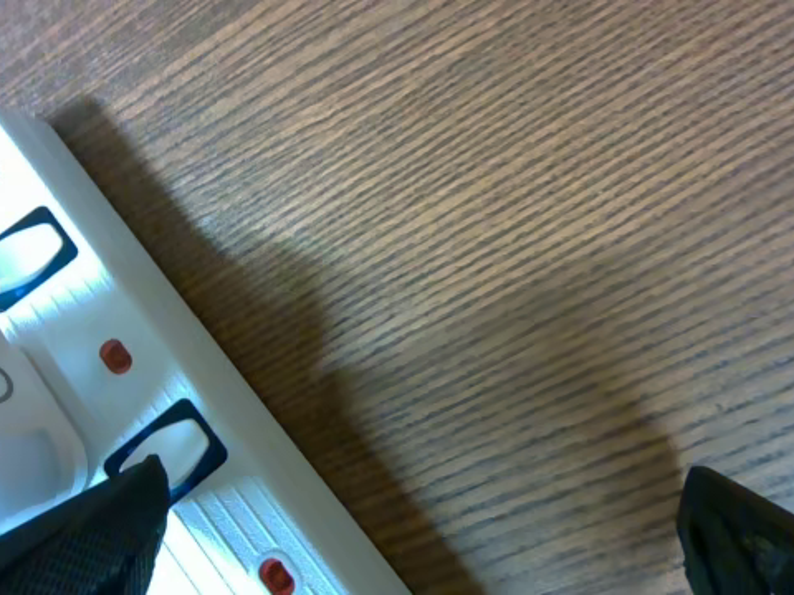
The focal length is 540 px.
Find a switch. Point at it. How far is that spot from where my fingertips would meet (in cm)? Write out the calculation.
Where the fingertips would meet: at (422, 492), depth: about 9.5 cm
Switch: at (15, 261), depth: about 11.4 cm
Ahead = object depth - fingertip depth = 11.4 - 9.5 = 1.9 cm
Right of the fingertips: about -8.8 cm
Down from the fingertips: about -4.2 cm
Straight-line distance = sqrt(ahead^2 + right^2 + down^2) = sqrt(1.9^2 + (-8.8)^2 + (-4.2)^2) = 9.9 cm
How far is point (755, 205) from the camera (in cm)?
9.7
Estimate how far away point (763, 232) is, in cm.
9.7
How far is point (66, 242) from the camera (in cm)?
11.3
